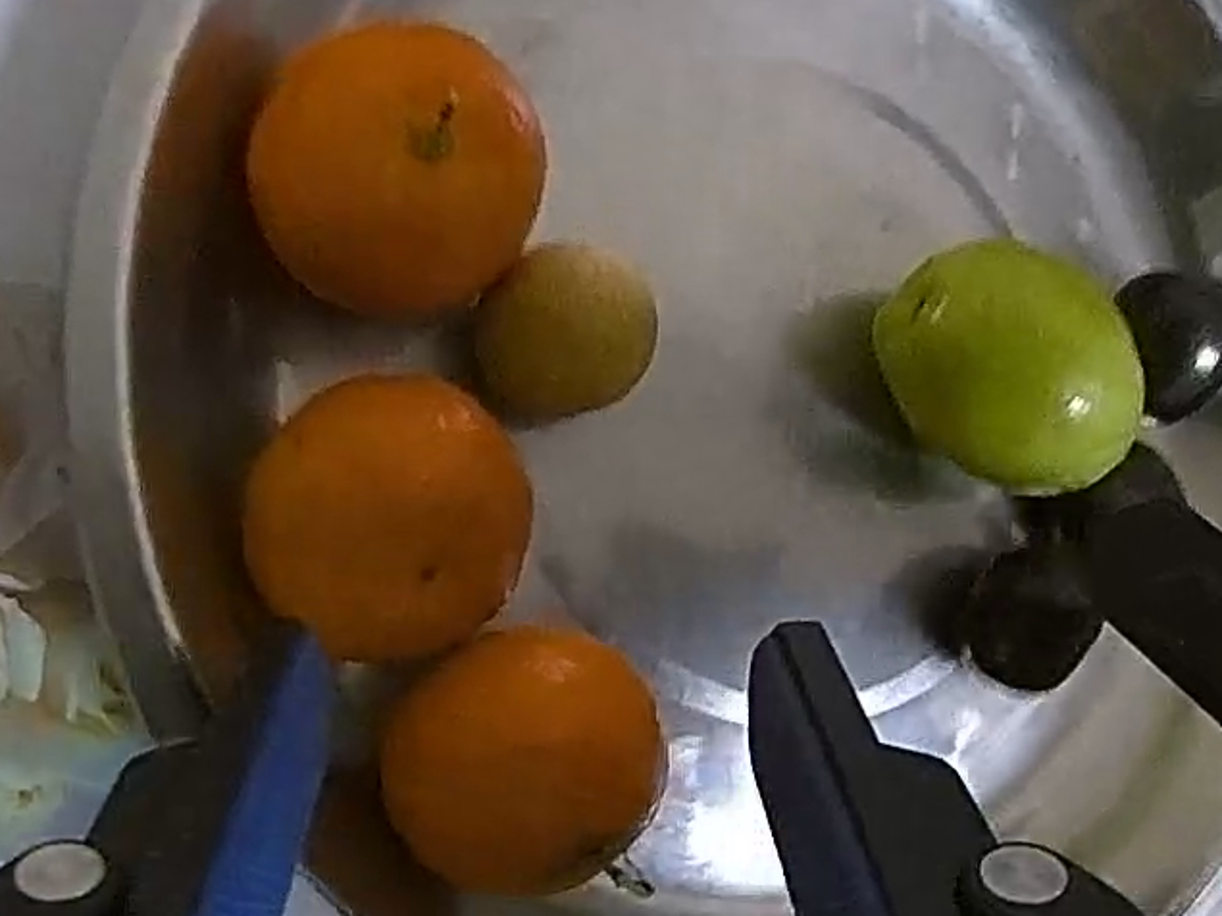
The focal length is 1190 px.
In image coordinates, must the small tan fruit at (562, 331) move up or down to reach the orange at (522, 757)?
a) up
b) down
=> b
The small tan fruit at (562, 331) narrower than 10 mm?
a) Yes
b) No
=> b
